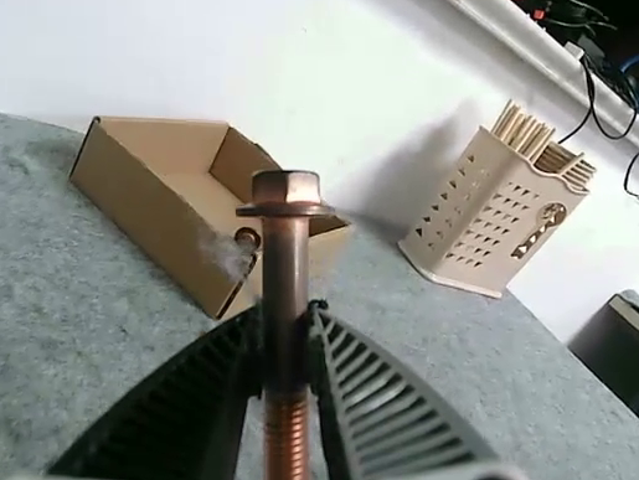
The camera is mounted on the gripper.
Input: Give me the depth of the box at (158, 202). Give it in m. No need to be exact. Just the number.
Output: 0.35
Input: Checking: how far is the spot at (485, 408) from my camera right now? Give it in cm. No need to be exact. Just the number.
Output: 44
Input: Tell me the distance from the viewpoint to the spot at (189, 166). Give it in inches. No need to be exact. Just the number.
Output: 19
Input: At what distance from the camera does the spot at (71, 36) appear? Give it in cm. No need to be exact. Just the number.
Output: 41
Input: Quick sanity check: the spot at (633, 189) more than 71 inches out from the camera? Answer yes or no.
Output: No.
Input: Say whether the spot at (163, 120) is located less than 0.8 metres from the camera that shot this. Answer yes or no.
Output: Yes.
